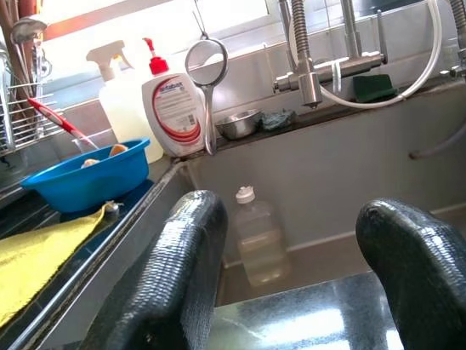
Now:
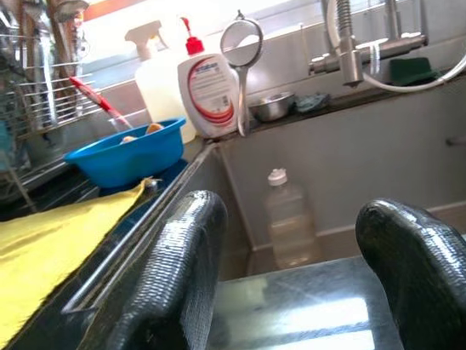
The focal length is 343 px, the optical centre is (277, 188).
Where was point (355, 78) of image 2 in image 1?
[314, 99]
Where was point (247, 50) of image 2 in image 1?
[212, 69]
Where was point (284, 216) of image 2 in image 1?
[253, 233]
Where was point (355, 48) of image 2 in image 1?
[315, 68]
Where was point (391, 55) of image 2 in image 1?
[353, 73]
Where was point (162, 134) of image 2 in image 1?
[126, 155]
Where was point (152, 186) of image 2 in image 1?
[113, 211]
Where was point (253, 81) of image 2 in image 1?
[219, 99]
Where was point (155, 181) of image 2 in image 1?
[116, 206]
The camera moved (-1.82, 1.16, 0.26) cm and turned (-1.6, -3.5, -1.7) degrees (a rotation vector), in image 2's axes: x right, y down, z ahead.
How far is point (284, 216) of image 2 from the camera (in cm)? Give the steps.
Match in image 1: (253, 233)
Lens distortion: small
With the camera's turn undone = (253, 233) rotated by (1.6, 3.5, 1.7) degrees = (273, 223)
Shift in x = 273 - 284 = -11 px
Pixels from centre = 273 - 277 = -4 px
Depth = (focal length * move right - pixels from centre * move ahead) / shift = (343 * (-1.82) - (-4) * 0.26) / (-11) = (-624.26 - (-1.04)) / (-11) = -623.22 / (-11) = 56.7 cm
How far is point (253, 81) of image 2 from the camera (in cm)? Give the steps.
Match in image 1: (219, 99)
Lens distortion: small
With the camera's turn undone = (219, 99) rotated by (1.6, 3.5, 1.7) degrees = (243, 88)
Shift in x = 243 - 253 = -10 px
Pixels from centre = 243 - 277 = -34 px
Depth = (focal length * move right - pixels from centre * move ahead) / shift = (343 * (-1.82) - (-34) * 0.26) / (-10) = (-624.26 - (-8.84)) / (-10) = -615.42 / (-10) = 61.5 cm
